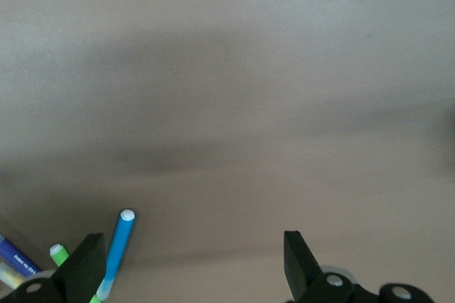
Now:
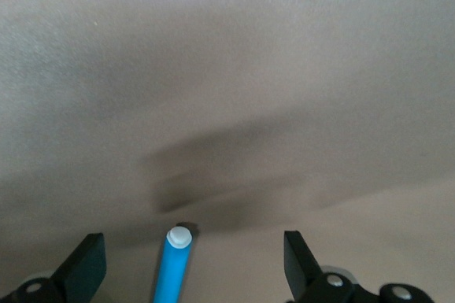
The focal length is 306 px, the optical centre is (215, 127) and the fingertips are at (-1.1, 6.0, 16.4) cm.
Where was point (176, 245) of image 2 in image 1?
[125, 219]
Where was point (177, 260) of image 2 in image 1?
[125, 227]
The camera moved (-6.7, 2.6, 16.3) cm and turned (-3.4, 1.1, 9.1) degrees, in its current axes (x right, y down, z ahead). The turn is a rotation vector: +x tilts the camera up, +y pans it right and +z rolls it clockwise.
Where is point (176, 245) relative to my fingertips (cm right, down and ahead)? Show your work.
In image 1: (125, 219)
Lens distortion: small
Without the rotation = (125, 219) rotated by (3.4, -1.1, -9.1) degrees = (134, 213)
Shift in x = 134 - 176 = -42 px
Pixels from centre = 134 - 215 = -81 px
Depth = (focal length * move right - pixels from centre * move ahead) / shift = (306 * (-6.7) - (-81) * 16.3) / (-42) = (-2050.2 - (-1320.3)) / (-42) = -729.9 / (-42) = 17.4 cm
Right of the camera = (x - centre x) * depth / focal length = (176 - 215) * 17.4 / 306 = -2.2 cm
Down from the camera = (y - centre y) * depth / focal length = (245 - 127) * 17.4 / 306 = 6.7 cm
From the fingertips = (right, down, depth) - fingertips = (-2.2, 6.7, 17.4) - (-1.1, 6.0, 16.4) = (-1.1, 0.7, 1.0) cm
Between the fingers? maybe
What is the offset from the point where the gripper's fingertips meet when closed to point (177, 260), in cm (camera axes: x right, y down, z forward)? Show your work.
In image 1: (125, 227)
Lens distortion: small
Without the rotation = (125, 227) rotated by (3.4, -1.1, -9.1) degrees = (136, 221)
Shift in x = 136 - 177 = -41 px
Pixels from centre = 136 - 215 = -79 px
Depth = (focal length * move right - pixels from centre * move ahead) / shift = (306 * (-6.7) - (-79) * 16.3) / (-41) = (-2050.2 - (-1287.7)) / (-41) = -762.5 / (-41) = 18.6 cm
Right of the camera = (x - centre x) * depth / focal length = (177 - 215) * 18.6 / 306 = -2.3 cm
Down from the camera = (y - centre y) * depth / focal length = (260 - 127) * 18.6 / 306 = 8.1 cm
From the fingertips = (right, down, depth) - fingertips = (-2.3, 8.1, 18.6) - (-1.1, 6.0, 16.4) = (-1.2, 2.1, 2.2) cm
Between the fingers? no
